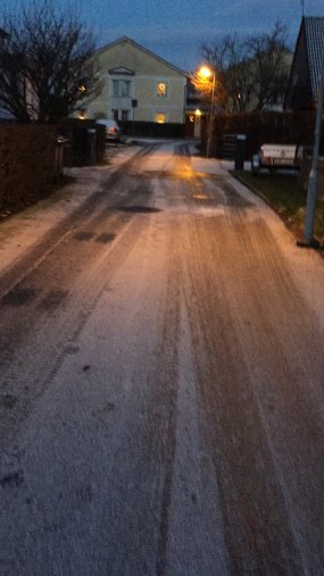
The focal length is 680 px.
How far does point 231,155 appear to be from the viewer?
3515cm

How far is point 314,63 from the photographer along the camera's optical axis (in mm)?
35075

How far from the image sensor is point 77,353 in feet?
19.2

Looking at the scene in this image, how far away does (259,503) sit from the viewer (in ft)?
12.3

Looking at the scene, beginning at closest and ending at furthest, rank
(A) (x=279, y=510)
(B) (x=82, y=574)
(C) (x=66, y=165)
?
1. (B) (x=82, y=574)
2. (A) (x=279, y=510)
3. (C) (x=66, y=165)

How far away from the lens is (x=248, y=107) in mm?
58964

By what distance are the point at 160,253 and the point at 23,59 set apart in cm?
1450

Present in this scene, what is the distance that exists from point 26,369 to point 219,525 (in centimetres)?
242

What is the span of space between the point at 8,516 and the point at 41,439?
33.2 inches

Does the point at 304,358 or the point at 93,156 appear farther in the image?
the point at 93,156

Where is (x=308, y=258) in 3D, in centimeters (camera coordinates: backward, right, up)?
(-1037, 224, 45)

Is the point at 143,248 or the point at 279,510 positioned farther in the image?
the point at 143,248

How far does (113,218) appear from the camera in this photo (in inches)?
524

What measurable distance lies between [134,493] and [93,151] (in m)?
22.5

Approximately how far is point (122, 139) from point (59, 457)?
130ft

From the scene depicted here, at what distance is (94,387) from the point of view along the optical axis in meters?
5.16

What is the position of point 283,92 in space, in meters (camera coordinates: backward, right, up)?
(-54.66, 9.87, 15.88)

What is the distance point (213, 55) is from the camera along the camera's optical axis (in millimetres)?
56897

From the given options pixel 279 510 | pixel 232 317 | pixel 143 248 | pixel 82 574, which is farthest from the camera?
pixel 143 248

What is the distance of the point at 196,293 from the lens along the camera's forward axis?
8.04 m

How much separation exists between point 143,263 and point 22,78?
15254 mm

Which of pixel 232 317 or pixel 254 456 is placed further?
pixel 232 317

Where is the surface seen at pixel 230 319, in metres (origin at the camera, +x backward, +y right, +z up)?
(-7.04, 0.71, -0.33)
